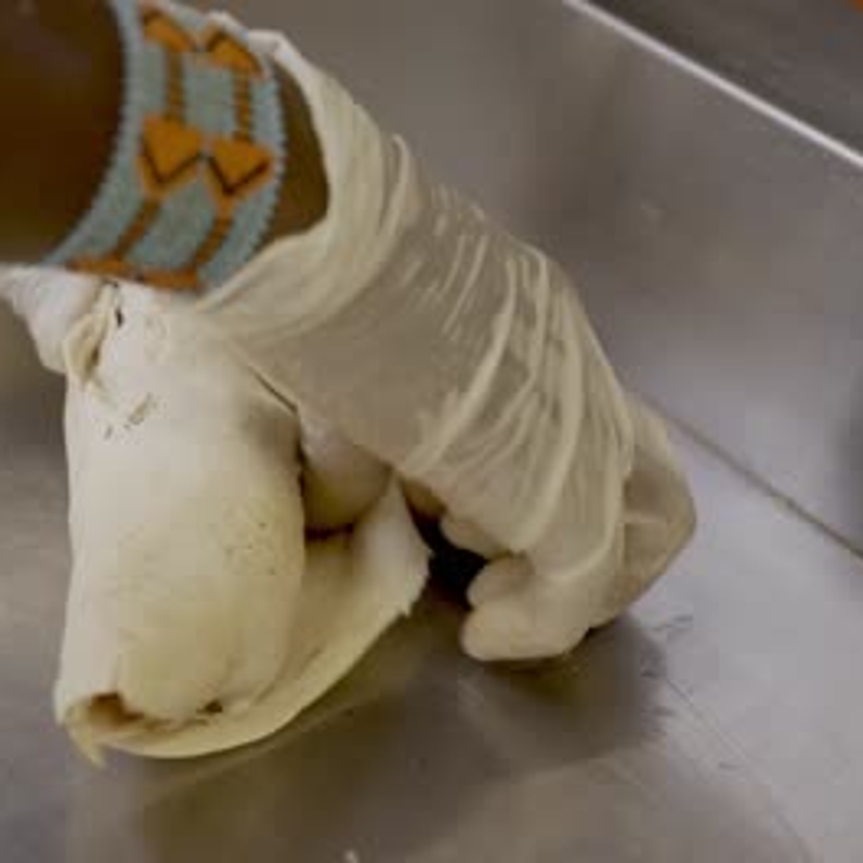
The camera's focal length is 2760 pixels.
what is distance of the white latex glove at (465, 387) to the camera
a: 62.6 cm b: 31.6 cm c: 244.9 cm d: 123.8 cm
a

